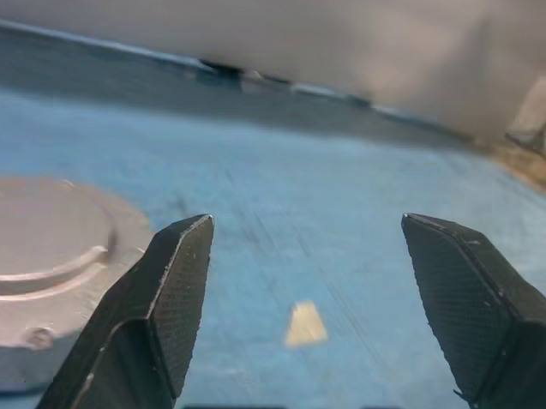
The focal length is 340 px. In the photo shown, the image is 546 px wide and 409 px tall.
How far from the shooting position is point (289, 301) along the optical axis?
198mm

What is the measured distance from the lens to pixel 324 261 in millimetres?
242

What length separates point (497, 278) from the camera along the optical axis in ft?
0.218

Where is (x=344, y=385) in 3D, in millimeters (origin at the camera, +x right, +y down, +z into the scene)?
(34, 87, 161)

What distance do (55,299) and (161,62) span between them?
53.4 cm

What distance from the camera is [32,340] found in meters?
0.098

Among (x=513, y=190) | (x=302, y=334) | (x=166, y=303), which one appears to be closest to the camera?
(x=166, y=303)

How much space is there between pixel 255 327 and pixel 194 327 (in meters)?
0.098

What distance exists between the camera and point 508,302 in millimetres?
62

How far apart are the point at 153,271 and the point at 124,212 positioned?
0.092 m

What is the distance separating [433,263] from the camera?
0.087 metres

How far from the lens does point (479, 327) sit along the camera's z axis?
2.67 inches

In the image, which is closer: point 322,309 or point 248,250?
point 322,309

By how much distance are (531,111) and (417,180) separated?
2.132 feet

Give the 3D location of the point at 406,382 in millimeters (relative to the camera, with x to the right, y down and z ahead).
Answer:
(69, 92, 172)

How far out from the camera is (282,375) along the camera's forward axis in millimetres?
157

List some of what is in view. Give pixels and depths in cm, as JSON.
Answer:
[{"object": "lid", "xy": [50, 265], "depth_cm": 10.8}]

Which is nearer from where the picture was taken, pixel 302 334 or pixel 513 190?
pixel 302 334
